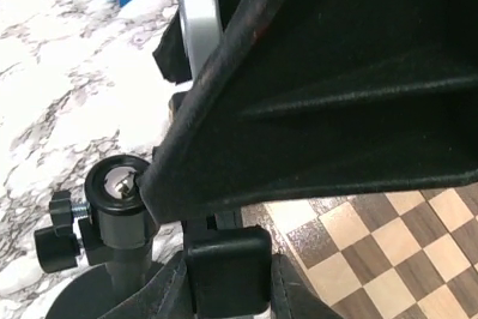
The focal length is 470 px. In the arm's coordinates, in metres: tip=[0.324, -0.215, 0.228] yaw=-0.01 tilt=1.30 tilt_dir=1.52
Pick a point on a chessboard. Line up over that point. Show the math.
Chessboard: pixel (435, 268)
Spot straight below the gripper: (233, 266)
Offset right in the picture ~ 0.173 m
Offset up in the picture ~ 0.061 m
Picture right, in the arm's axes = (cos(yaw), sin(yaw)) = (cos(-0.01), sin(-0.01)) = (1.000, -0.010)
Picture up, in the arm's axes = (-sin(yaw), cos(yaw)) = (0.010, 1.000)
Move = offset right * picture right + offset up * picture up = 0.173 * (1.000, -0.010) + 0.061 * (0.010, 1.000) = (0.174, 0.059) m
Target = tip + move = (0.324, -0.215) + (0.174, 0.059) = (0.498, -0.156) m
Length of the move = sqrt(0.174**2 + 0.059**2) = 0.184 m
Lined up before the move (within 0.02 m)? 0.184 >= 0.02, so no
